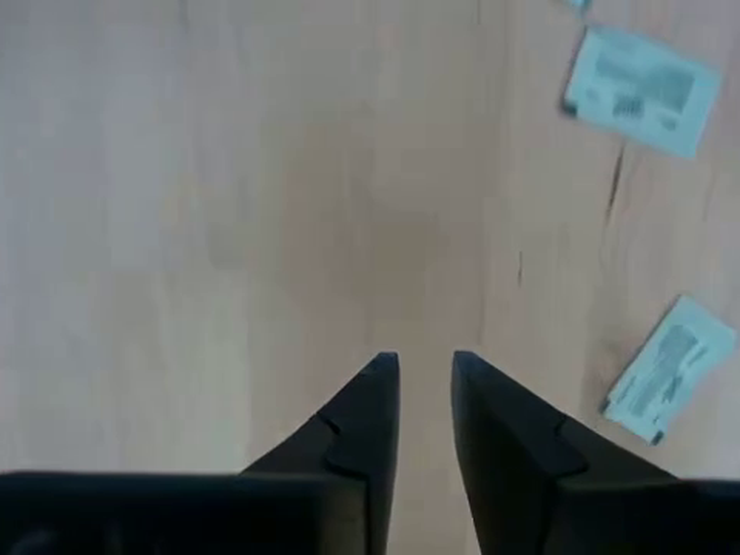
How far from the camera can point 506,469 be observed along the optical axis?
74mm

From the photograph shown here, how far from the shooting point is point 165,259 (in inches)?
7.28

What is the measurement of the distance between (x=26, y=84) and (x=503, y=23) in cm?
16.7

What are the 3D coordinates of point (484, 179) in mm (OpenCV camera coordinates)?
(44, -38, 193)

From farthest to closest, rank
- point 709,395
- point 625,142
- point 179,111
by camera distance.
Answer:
point 709,395 → point 625,142 → point 179,111

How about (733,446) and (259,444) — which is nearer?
(259,444)

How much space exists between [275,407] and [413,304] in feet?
0.228

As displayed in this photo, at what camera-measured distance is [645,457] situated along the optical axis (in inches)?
8.90

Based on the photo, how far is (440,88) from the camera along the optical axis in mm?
184

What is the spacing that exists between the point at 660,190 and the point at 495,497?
0.173 m

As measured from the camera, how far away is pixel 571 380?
21.4 centimetres

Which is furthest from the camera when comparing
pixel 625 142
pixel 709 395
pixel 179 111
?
pixel 709 395

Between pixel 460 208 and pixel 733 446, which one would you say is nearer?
pixel 460 208

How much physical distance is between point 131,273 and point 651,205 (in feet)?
0.676

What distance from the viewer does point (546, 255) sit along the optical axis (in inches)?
7.93

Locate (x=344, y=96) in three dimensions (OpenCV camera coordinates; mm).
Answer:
(-9, -65, 181)

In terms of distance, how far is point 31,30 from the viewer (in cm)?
16.6

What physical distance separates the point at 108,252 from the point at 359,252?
9.2cm

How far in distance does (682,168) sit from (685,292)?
2.08 inches

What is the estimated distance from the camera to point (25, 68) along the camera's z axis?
0.550 ft

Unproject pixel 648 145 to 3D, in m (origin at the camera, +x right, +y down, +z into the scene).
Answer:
(0.112, -0.053, 0.197)

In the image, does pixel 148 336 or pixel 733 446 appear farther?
pixel 733 446

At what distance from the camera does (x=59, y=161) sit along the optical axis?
174 millimetres
